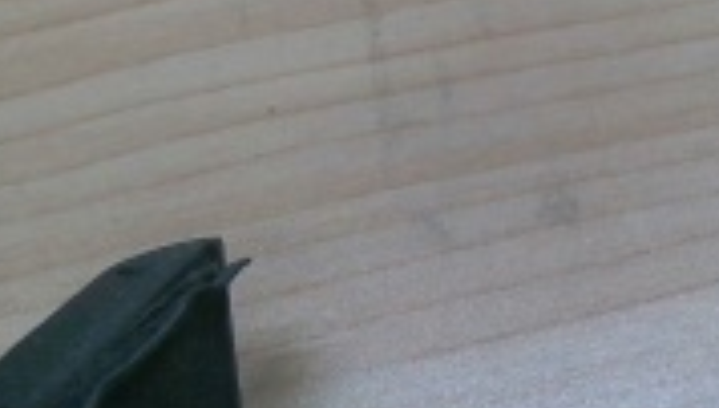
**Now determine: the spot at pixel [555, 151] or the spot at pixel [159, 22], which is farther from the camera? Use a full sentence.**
Measured from the camera, the farther of the spot at pixel [555, 151] and the spot at pixel [159, 22] is the spot at pixel [159, 22].

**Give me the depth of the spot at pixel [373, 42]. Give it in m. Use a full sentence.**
From where the picture was taken, the spot at pixel [373, 42] is about 0.137 metres away.

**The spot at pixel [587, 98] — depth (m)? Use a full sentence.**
From where the picture was taken, the spot at pixel [587, 98] is about 0.127 metres away.

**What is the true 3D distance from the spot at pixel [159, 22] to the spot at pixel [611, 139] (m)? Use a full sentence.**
The 3D distance between the spot at pixel [159, 22] and the spot at pixel [611, 139] comes to 0.073 metres.

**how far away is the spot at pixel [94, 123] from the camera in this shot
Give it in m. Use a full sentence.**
The camera is separated from the spot at pixel [94, 123] by 0.137 metres.

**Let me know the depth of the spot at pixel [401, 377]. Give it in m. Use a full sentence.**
Measured from the camera, the spot at pixel [401, 377] is 0.111 metres away.

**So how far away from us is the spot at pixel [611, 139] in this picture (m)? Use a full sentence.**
The z-distance from the camera to the spot at pixel [611, 139] is 0.123 metres.

